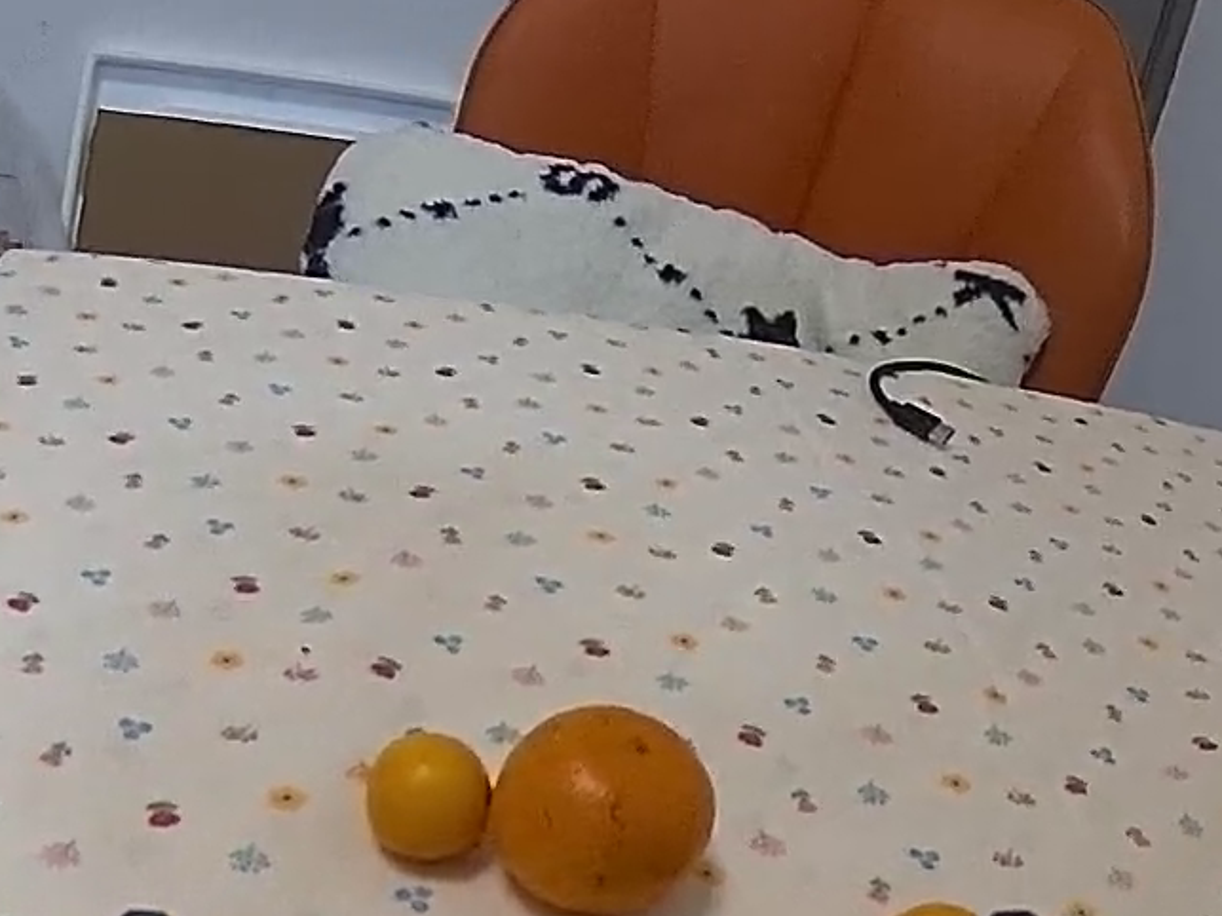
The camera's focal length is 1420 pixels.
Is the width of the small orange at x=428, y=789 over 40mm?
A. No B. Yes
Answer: A
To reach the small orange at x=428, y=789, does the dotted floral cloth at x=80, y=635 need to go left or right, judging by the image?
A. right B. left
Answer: A
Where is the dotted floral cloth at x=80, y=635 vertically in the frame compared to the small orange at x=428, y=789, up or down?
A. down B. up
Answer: B
